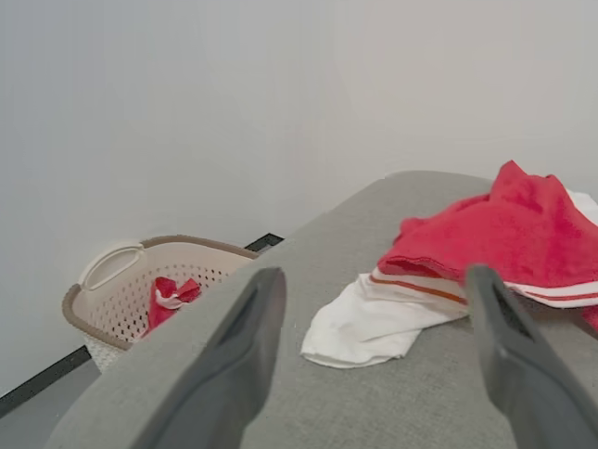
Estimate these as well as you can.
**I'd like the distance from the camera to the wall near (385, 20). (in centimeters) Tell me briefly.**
The range from the camera to the wall near (385, 20) is 67.2 centimeters.

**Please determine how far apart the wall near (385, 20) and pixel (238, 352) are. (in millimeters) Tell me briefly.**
The distance of the wall near (385, 20) from pixel (238, 352) is about 693 millimeters.

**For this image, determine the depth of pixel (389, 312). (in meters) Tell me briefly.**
In camera coordinates, pixel (389, 312) has a depth of 0.290 meters.

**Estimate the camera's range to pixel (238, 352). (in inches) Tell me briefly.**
Measured from the camera, pixel (238, 352) is 3.2 inches away.

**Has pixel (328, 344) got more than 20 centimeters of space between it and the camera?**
Yes

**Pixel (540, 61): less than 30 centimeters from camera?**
No

